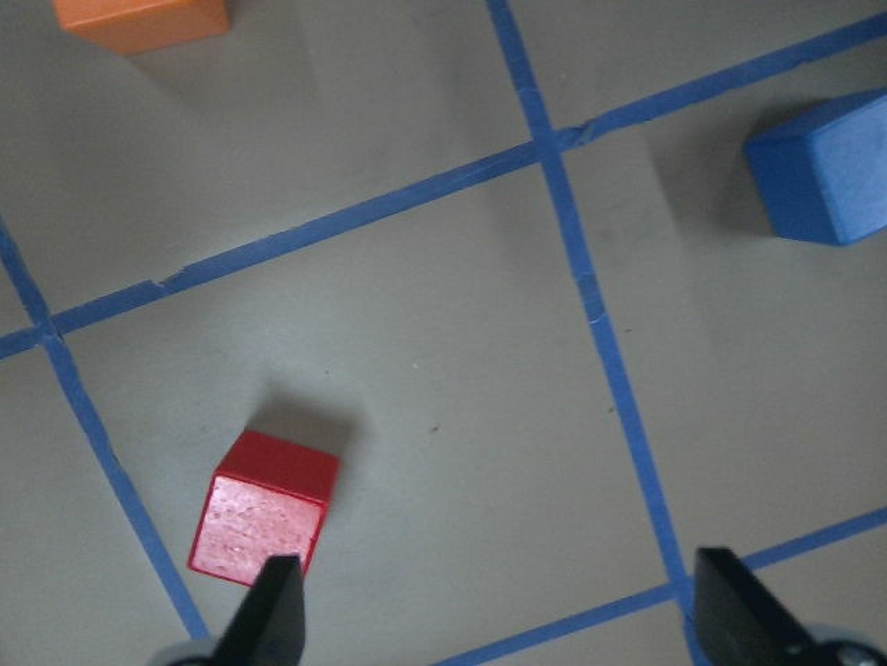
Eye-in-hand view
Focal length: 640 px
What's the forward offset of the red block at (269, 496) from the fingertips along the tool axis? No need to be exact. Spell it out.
eleven centimetres
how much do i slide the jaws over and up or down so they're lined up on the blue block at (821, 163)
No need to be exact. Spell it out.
right by thirteen centimetres; up by eleven centimetres
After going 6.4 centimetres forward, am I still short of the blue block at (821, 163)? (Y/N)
Y
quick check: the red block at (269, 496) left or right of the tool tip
left
